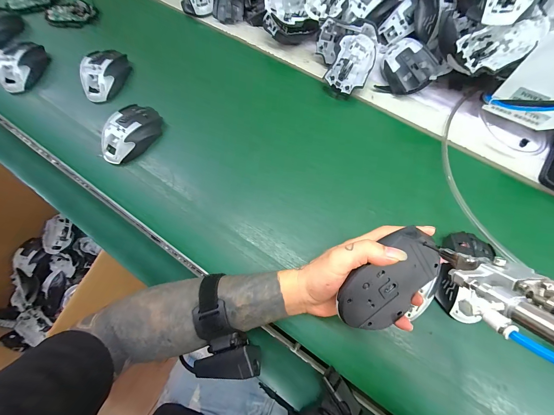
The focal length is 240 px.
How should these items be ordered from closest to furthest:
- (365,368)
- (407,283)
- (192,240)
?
(407,283) → (365,368) → (192,240)

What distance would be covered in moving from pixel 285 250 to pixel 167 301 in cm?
16.8

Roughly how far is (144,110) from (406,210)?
1.592ft

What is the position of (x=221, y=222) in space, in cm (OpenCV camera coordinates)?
(-8.7, 2.4, 37.7)

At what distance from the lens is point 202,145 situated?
1.393 feet

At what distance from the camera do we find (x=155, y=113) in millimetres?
438

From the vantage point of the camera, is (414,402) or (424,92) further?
(424,92)

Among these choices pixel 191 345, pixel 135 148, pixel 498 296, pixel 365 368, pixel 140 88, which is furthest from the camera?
pixel 140 88

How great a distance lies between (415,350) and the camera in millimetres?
316

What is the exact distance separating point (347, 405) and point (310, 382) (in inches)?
2.06

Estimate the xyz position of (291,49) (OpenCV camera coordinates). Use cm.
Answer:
(2.9, -32.1, 49.0)

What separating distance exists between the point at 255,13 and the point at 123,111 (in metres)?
0.340

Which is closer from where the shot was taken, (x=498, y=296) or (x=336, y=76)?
(x=498, y=296)

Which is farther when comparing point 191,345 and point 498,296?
point 191,345

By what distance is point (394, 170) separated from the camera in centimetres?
41.0

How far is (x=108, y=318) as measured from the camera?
0.834 feet

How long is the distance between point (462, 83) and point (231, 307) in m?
0.547

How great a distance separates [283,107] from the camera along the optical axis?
1.498 ft

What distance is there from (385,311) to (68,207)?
459 millimetres

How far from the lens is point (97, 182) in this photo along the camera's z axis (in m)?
0.411

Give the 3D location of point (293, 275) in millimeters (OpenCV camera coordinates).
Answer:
(18, 74, 262)

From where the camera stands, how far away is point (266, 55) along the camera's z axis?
487mm

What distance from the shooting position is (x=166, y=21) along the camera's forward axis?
525 mm
